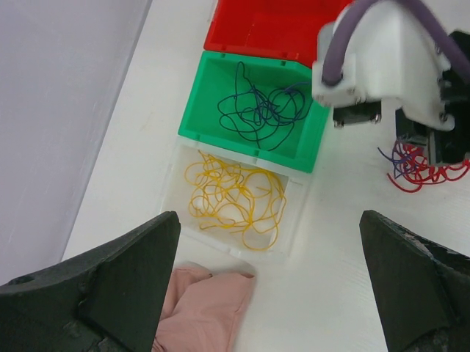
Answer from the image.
The camera's distance to the pink cloth @ column 206, row 301 comes out to 416mm.
Horizontally, the pink cloth @ column 206, row 301 is offset from the gripper to the left.
Ignoring sideways offset, the translucent white bin @ column 217, row 237 is ahead of the fingertips along the gripper's axis by 111mm.
